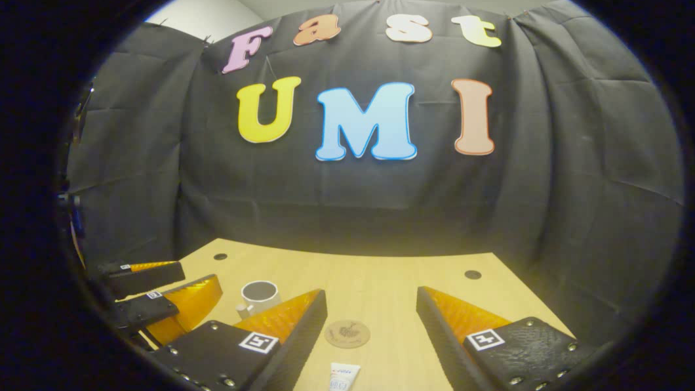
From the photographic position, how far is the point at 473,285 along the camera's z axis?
45.0 centimetres

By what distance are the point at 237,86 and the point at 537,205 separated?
56.07 inches

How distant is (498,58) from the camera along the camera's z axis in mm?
517

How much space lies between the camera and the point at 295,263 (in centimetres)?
65.2

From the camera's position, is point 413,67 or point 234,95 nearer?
point 413,67

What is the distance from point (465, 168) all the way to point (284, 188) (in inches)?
26.95

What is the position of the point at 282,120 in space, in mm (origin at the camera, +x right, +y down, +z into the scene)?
(-275, -347, 793)

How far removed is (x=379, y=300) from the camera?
1.492ft

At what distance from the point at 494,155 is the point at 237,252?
1022 mm

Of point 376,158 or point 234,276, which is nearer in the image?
point 234,276

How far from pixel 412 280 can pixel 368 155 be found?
18.79 inches

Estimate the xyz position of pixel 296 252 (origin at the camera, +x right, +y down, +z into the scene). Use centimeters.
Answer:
(-19.0, 23.4, 73.7)

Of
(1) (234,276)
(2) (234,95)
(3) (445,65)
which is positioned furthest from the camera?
(2) (234,95)

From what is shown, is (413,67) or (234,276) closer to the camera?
(234,276)

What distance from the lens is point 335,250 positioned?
0.798 meters

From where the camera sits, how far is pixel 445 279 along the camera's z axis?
0.506 m

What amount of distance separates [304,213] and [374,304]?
19.26 inches

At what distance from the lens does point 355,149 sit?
729 mm

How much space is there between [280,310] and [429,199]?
2.137ft

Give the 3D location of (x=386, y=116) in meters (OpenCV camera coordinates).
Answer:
(0.129, -0.310, 0.675)

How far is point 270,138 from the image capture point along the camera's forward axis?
814 millimetres

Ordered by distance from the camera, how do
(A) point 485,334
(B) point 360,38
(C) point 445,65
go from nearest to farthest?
(A) point 485,334
(C) point 445,65
(B) point 360,38

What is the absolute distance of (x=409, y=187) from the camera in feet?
2.244
